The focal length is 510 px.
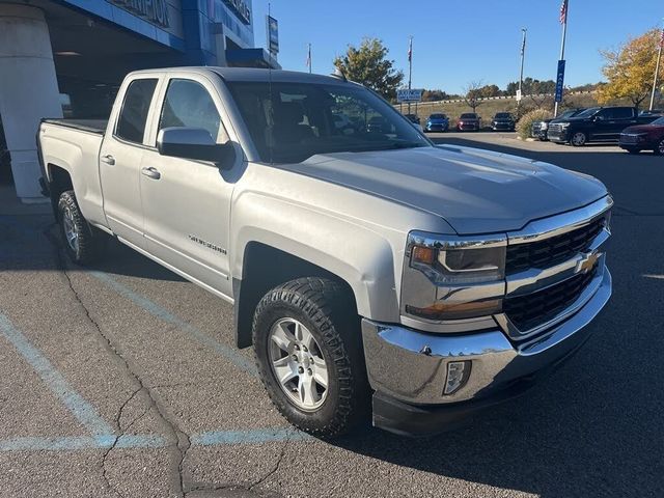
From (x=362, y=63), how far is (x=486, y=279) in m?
47.3

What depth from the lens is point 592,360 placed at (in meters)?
3.60

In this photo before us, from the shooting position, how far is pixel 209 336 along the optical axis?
402cm

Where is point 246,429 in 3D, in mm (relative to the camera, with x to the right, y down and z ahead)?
(-489, 1028, 2908)

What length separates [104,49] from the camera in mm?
16906

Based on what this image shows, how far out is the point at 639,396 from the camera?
317cm

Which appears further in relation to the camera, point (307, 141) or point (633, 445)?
point (307, 141)

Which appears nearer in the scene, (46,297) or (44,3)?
(46,297)

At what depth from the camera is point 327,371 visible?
253 centimetres

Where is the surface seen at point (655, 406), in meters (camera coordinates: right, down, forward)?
(1.95, 0.95, 3.07)

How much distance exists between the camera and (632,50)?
4488 centimetres

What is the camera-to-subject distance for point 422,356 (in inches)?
84.5

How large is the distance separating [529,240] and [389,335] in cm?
75

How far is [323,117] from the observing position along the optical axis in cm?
381

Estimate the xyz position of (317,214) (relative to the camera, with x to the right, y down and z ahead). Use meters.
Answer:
(-0.07, -0.17, 2.52)

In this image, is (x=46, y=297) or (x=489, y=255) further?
(x=46, y=297)

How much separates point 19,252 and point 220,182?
4.54 metres

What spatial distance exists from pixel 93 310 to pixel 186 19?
1720cm

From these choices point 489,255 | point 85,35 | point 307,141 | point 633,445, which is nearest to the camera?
point 489,255

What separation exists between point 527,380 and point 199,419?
1834 millimetres

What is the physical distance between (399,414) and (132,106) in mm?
3485

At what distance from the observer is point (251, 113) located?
3.30 meters

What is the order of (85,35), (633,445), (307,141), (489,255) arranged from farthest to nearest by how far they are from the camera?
(85,35) > (307,141) > (633,445) > (489,255)
